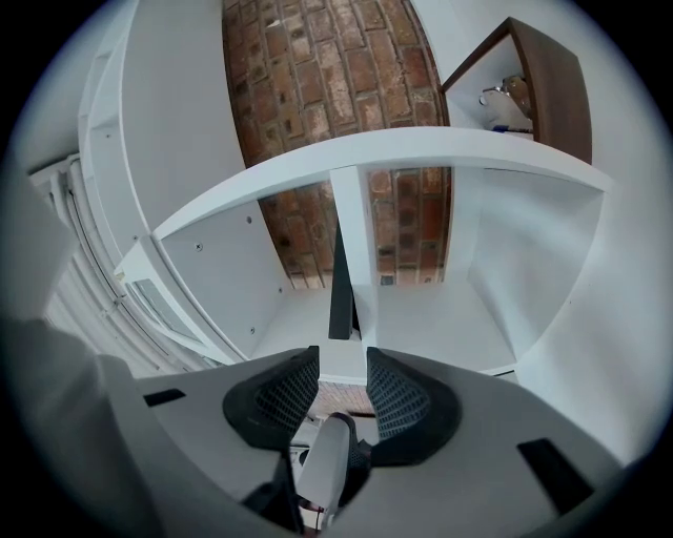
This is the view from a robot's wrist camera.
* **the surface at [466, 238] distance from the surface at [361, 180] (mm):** 327
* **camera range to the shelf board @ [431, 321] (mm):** 265
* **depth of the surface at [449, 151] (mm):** 57
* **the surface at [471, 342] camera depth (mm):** 204
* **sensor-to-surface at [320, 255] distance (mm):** 465
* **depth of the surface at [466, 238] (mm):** 281
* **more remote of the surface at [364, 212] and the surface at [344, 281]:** surface at [344, 281]
